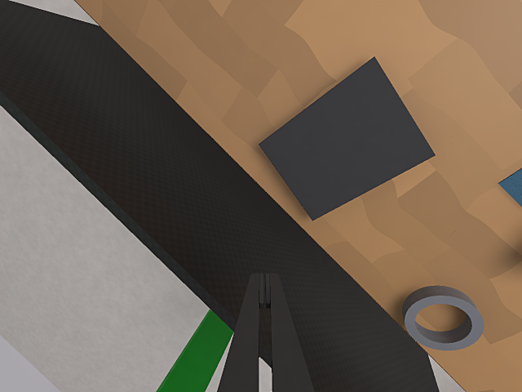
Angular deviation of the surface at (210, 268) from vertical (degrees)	0
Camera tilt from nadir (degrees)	26
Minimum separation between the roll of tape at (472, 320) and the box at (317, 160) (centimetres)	19.1
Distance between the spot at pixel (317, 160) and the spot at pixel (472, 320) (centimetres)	33.3
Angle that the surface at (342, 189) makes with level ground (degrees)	0
